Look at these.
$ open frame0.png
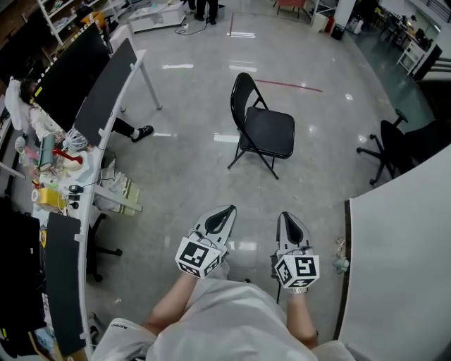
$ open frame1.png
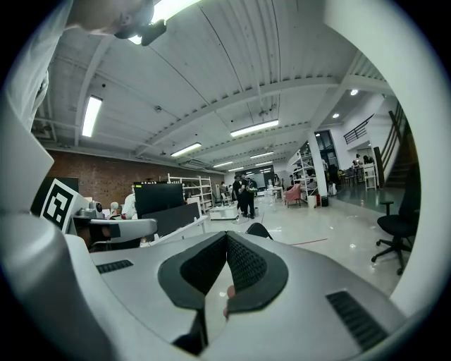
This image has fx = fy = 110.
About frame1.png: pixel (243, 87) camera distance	162 centimetres
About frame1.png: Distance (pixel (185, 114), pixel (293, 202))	540 centimetres
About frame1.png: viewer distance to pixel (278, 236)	196 centimetres
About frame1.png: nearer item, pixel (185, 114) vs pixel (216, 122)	Pixel (185, 114)
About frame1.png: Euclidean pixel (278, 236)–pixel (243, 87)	300 centimetres
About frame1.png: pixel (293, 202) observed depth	455 centimetres
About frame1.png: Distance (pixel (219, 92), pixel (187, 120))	94 centimetres
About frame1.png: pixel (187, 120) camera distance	213 centimetres
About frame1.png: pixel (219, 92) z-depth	167 centimetres
